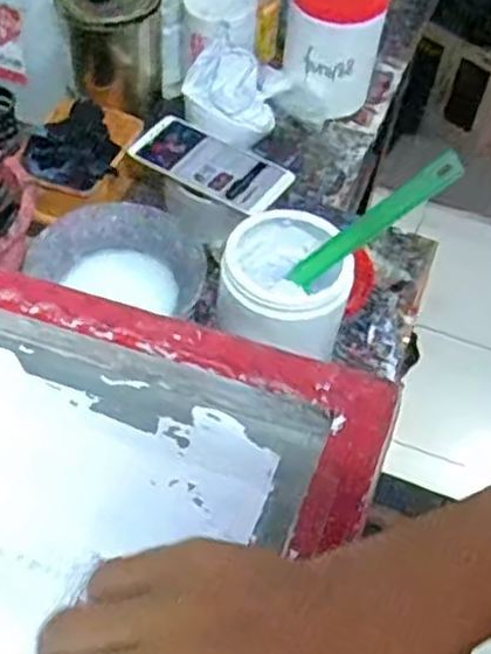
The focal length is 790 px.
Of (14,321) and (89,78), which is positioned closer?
(14,321)

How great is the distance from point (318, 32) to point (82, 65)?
24.9 cm

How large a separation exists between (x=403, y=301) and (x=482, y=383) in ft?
3.502

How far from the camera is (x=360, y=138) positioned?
36.52 inches

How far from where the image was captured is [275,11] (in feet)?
3.134

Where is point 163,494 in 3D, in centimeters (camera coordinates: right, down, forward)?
(-4.5, 9.2, 42.8)

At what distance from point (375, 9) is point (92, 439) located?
61.3cm

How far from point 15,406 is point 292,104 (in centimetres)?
56.2

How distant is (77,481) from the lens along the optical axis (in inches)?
17.03

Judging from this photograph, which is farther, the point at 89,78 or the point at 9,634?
the point at 89,78

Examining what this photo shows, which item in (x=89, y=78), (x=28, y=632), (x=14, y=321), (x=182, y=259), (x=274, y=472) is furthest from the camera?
(x=89, y=78)

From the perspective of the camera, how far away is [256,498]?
420 millimetres

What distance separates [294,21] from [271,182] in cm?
20.3

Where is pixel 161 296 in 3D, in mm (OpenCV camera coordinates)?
(-77, -28, 718)

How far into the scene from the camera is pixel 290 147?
0.903 meters

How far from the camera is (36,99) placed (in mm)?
850

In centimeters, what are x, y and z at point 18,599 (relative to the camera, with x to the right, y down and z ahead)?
(-11.5, 13.8, 38.9)

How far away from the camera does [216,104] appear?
0.875m

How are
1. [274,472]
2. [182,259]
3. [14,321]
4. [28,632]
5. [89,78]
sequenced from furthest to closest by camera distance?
1. [89,78]
2. [182,259]
3. [14,321]
4. [274,472]
5. [28,632]

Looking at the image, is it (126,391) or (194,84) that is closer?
(126,391)

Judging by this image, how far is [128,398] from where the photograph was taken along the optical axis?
0.463 m

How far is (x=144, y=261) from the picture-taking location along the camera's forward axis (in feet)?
2.450

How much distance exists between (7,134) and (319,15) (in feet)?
1.147
